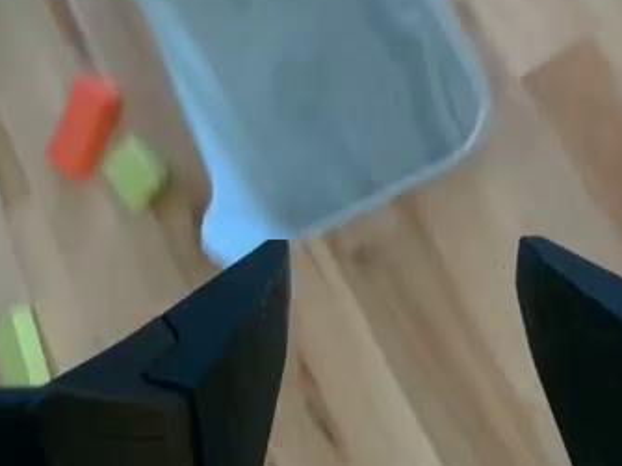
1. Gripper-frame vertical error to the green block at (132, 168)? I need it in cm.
Down 7.6cm.
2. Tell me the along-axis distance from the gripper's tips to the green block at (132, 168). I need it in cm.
About 24.1cm.
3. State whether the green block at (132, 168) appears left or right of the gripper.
Left.
